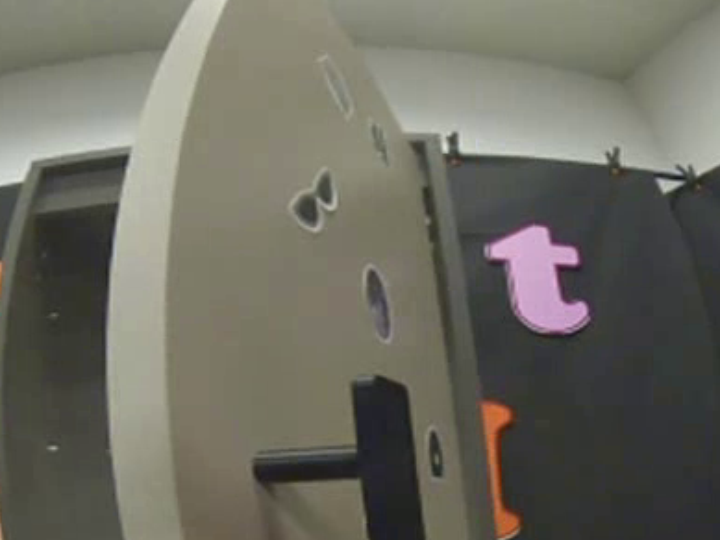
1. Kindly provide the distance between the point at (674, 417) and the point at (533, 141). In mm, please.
Around 1554 millimeters
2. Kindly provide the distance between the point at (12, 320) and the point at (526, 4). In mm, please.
Around 2384 millimeters
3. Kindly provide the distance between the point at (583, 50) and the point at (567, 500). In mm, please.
Around 2333 millimeters
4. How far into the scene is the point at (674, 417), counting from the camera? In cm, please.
Around 99.9 centimeters
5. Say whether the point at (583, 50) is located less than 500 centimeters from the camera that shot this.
Yep
